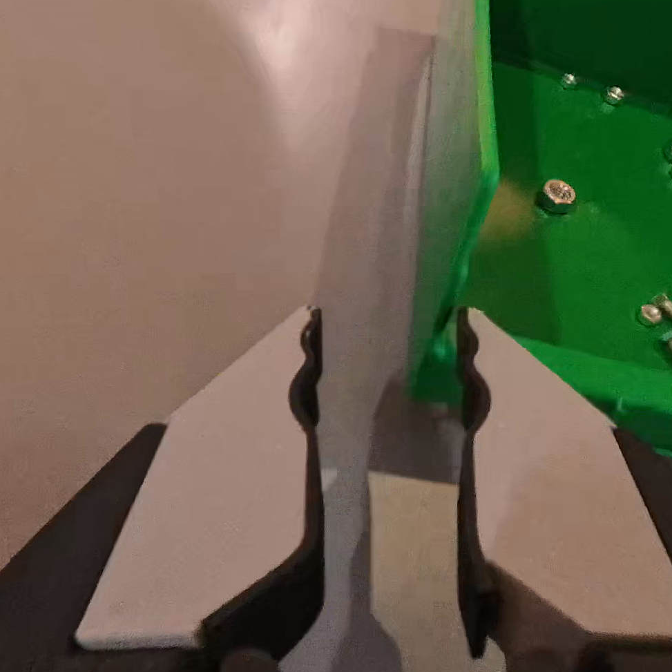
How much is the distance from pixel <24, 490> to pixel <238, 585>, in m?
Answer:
0.125 m
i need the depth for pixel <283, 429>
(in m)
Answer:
0.093 m
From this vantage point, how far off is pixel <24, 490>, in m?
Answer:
0.166 m
